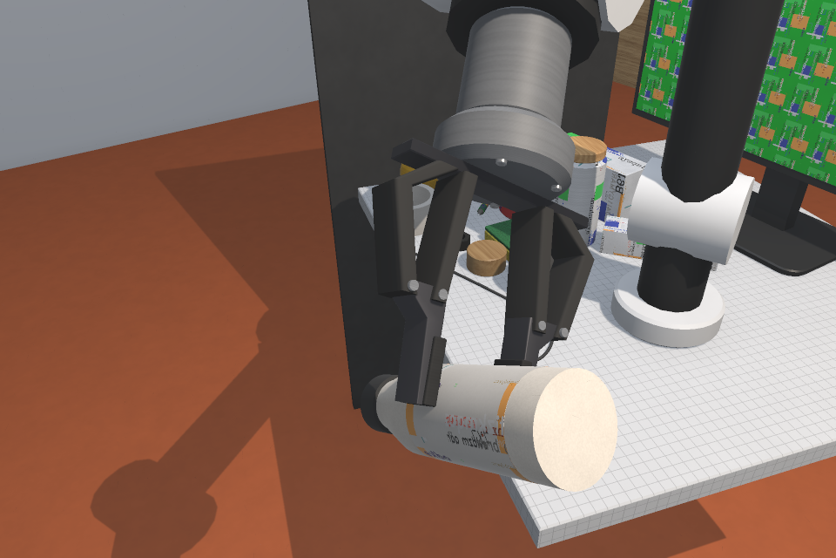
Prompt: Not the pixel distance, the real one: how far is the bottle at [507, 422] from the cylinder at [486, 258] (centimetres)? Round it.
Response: 67 centimeters.

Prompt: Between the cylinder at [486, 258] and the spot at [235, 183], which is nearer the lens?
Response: The cylinder at [486, 258].

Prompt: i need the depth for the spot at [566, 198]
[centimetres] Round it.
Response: 91 centimeters.

